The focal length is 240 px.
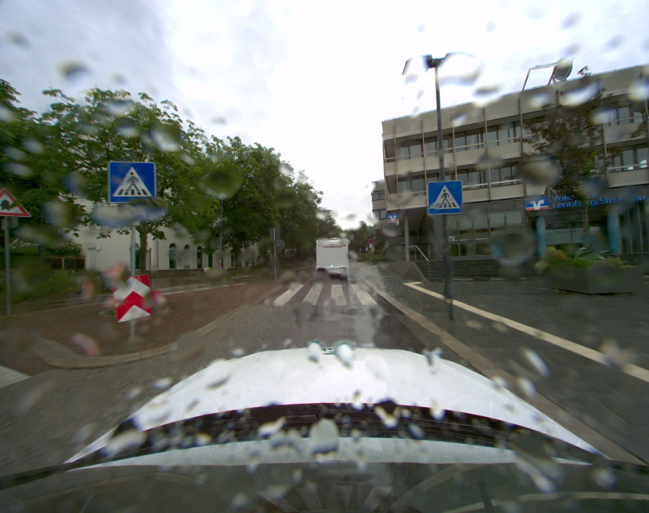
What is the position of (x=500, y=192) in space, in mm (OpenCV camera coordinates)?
(14290, -5170, 20278)

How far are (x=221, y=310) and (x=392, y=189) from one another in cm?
561

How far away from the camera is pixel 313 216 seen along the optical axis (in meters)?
31.8

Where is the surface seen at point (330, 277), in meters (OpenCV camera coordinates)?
(0.08, 1.48, 16.52)

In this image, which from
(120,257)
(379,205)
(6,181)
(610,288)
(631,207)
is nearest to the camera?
(610,288)

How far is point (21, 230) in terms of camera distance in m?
11.5

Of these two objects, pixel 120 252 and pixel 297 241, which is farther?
pixel 297 241

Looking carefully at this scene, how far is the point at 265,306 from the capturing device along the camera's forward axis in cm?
744

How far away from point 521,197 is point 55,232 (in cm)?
3120

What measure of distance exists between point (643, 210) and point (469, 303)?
57.8 feet

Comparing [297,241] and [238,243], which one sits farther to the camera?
[297,241]

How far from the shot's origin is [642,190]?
14611mm

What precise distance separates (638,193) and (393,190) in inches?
765

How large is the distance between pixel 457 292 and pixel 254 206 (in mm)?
18983

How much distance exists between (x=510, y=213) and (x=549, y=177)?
9279 millimetres

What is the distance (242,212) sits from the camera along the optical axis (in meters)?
20.0

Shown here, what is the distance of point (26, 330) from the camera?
5.37m

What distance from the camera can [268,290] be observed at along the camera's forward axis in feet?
36.5

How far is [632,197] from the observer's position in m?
14.6

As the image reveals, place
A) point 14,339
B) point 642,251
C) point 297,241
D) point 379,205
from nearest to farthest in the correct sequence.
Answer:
point 14,339 → point 642,251 → point 297,241 → point 379,205

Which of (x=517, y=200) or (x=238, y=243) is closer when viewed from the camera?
(x=517, y=200)

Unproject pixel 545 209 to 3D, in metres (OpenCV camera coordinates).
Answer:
(14.36, -3.00, 16.08)

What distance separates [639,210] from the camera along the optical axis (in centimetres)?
1488
